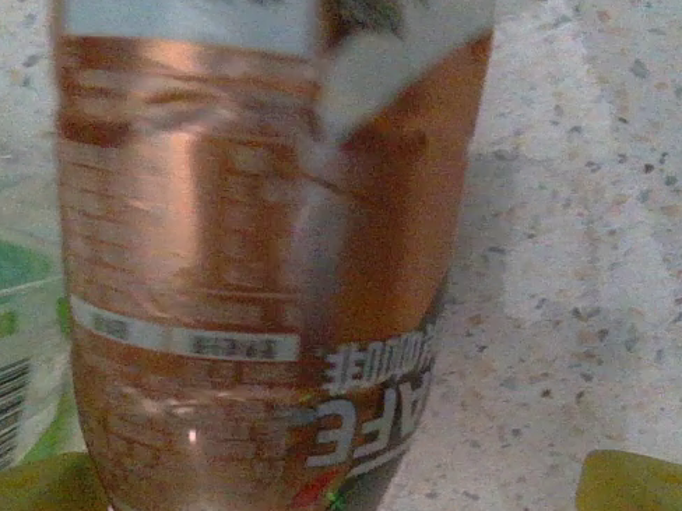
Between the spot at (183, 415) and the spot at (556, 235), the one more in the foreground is the spot at (183, 415).
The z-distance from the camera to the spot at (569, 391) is 0.112 metres.
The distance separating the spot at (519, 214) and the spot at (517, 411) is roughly 0.041 metres.
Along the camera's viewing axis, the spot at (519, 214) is 0.110 metres out.
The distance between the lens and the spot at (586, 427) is 0.112 metres.
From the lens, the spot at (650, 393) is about 0.109 metres away.
